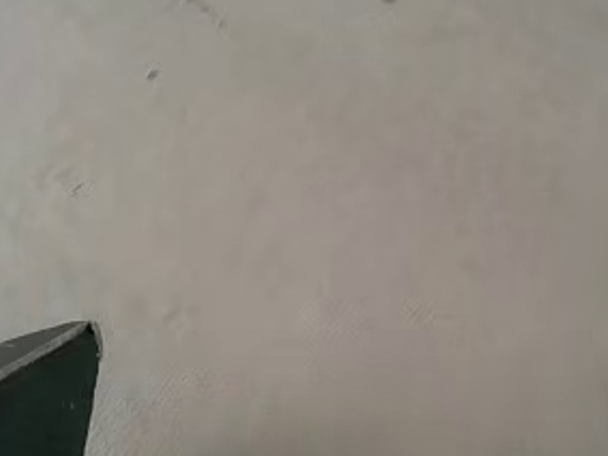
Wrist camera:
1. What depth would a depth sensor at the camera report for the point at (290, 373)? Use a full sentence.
From the lens, the point at (290, 373) is about 0.114 m away.
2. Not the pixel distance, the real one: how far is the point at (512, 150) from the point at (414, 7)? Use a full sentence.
The distance separating the point at (512, 150) and the point at (414, 7) is roughly 0.042 m.
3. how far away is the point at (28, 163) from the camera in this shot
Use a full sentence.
The depth of the point at (28, 163) is 0.136 m.
